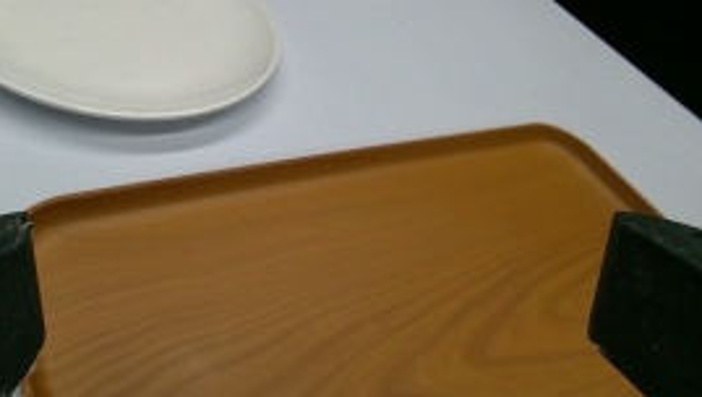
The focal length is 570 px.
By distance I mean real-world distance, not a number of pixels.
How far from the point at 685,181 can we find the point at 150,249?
41.4 cm

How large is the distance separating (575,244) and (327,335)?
185 millimetres

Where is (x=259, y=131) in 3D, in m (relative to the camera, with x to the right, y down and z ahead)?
(-0.053, -0.038, 0.322)

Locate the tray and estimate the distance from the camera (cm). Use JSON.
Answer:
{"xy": [337, 348], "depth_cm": 23.7}

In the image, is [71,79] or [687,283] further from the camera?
[71,79]

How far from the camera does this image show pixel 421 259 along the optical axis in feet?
0.965

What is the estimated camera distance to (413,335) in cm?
25.8

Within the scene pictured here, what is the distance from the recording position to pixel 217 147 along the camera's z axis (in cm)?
30.1

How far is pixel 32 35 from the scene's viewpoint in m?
0.303

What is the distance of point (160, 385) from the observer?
0.198m

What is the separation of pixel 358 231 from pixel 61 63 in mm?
187

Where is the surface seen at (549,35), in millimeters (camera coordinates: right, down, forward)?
(187, -156, 580)

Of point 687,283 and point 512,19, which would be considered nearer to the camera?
point 687,283

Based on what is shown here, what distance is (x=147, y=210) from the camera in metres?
0.251

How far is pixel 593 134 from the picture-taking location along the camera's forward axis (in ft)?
1.540

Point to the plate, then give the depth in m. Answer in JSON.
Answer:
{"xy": [100, 22], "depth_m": 0.334}

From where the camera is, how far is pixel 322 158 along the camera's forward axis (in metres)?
0.307

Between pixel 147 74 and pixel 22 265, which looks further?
pixel 147 74

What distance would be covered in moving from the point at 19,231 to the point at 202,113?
0.731 ft
